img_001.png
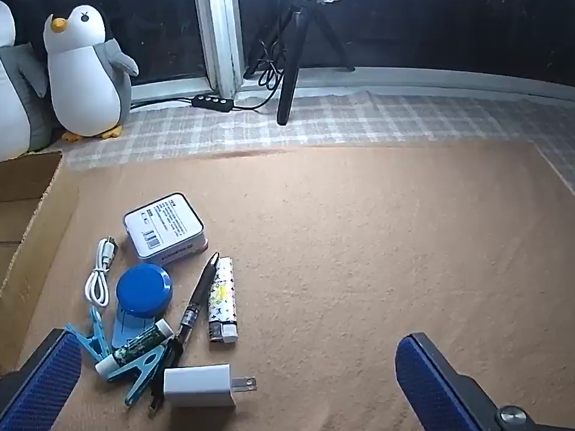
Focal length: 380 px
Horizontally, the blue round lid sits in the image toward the left.
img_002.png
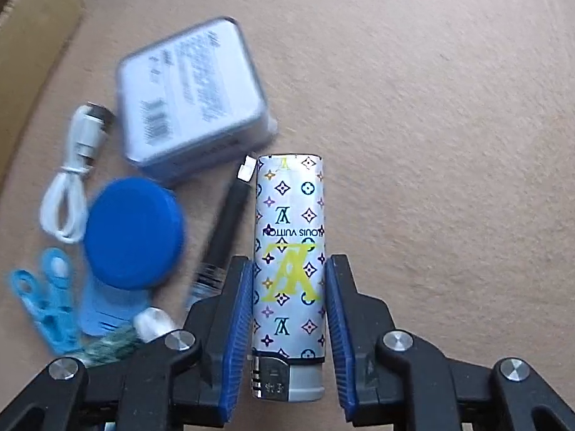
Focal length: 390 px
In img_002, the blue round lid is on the left.
